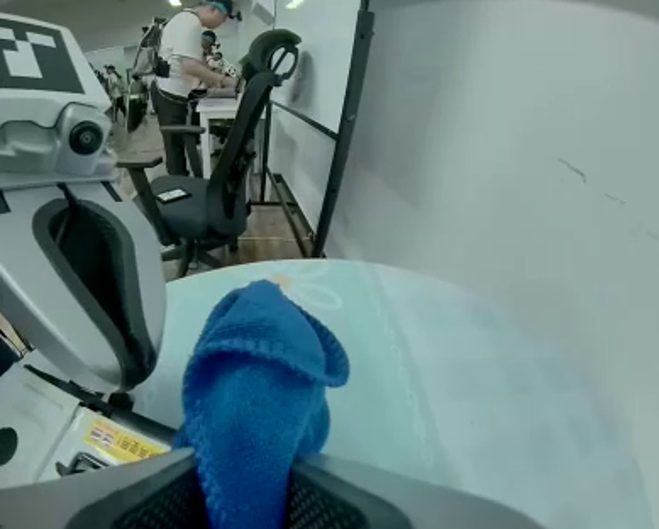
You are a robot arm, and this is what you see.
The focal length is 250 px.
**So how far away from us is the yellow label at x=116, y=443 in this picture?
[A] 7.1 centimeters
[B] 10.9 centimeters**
[A]

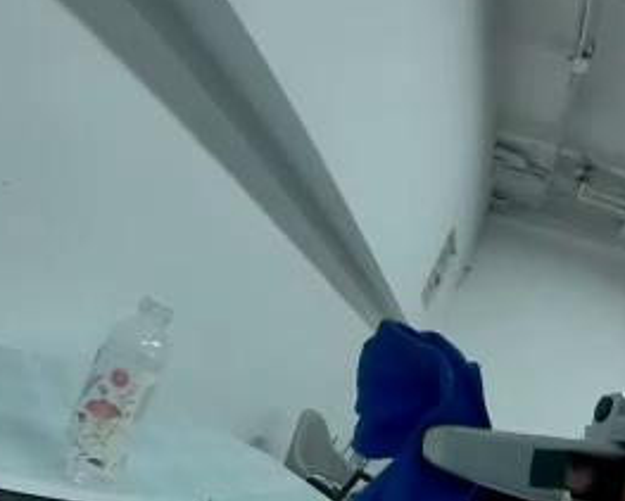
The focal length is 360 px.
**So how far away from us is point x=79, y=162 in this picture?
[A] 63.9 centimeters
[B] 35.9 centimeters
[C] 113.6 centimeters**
[A]

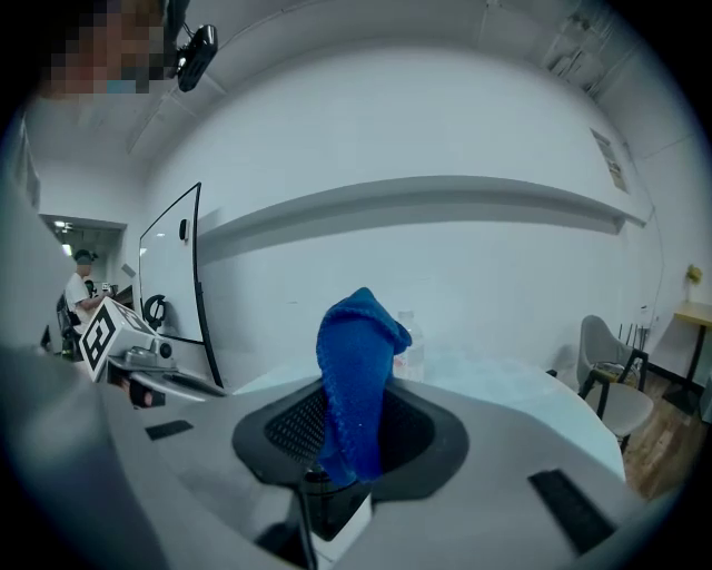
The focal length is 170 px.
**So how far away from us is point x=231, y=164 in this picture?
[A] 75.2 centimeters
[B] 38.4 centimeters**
[A]

